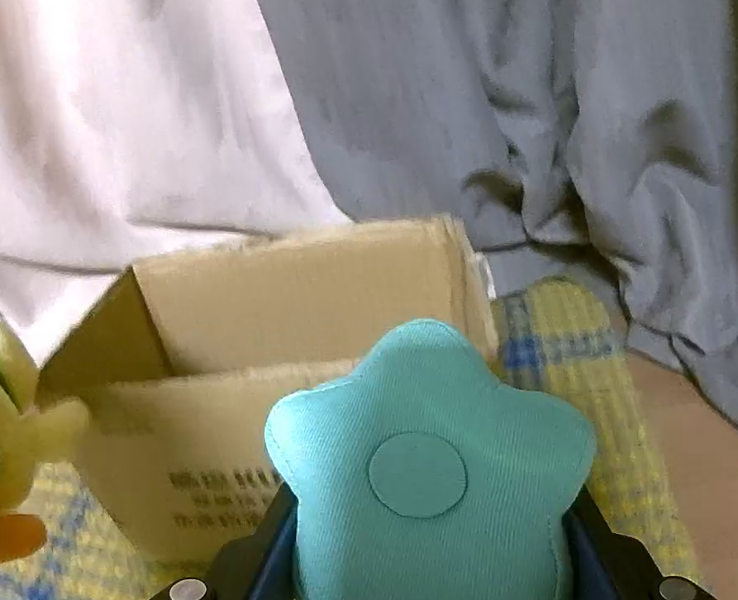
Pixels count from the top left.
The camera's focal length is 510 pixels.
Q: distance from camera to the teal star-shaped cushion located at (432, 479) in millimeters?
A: 98
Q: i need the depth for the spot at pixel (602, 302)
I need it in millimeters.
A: 472
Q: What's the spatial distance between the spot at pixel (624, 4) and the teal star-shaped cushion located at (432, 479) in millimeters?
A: 326
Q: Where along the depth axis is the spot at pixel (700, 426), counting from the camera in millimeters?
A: 322
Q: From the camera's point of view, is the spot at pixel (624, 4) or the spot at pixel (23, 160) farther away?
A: spot at pixel (23, 160)
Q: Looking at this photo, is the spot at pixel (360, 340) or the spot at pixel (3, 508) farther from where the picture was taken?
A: spot at pixel (360, 340)
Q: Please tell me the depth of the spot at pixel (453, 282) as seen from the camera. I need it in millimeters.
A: 329
